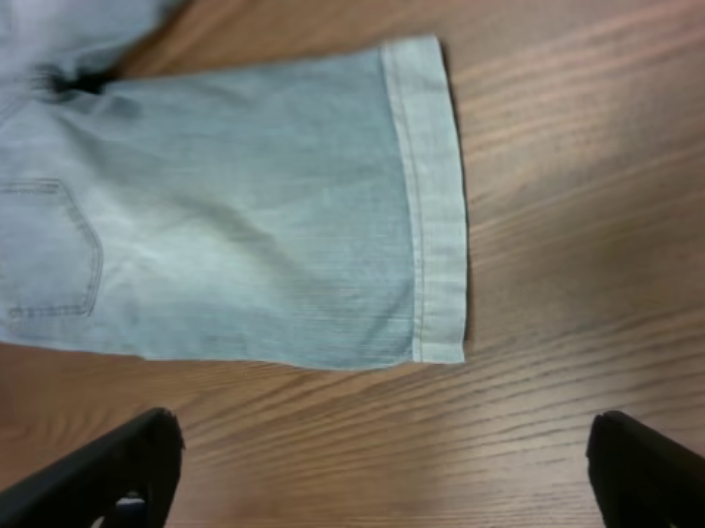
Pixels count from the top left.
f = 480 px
- Estimate the distance from the camera to the point at (331, 404). Measure in inches.
- approximately 14.2 inches
- Checking: how far is the point at (119, 336) from the point at (28, 181) in inches?
- approximately 6.5 inches
- Does the gap between the lens and the point at (704, 40) exceed 19 inches?
- no
- Compute the depth of the point at (702, 56) in camera coordinates. Measure in inches.
- approximately 8.8 inches
- Measure the point at (68, 157) to the point at (331, 404), straight line. Measure in inches.
- approximately 12.0 inches
